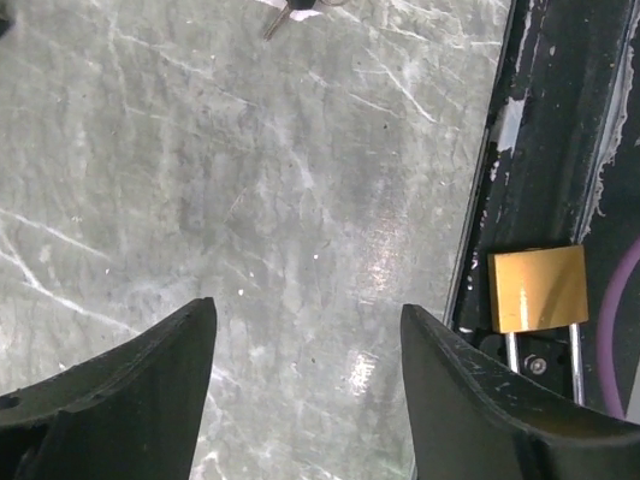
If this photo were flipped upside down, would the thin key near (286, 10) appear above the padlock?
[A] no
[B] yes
A
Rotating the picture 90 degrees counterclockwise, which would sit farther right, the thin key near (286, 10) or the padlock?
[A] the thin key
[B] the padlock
B
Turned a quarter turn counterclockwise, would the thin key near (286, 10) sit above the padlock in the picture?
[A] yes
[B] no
B
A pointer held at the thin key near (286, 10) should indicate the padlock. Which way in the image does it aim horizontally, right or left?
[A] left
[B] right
B
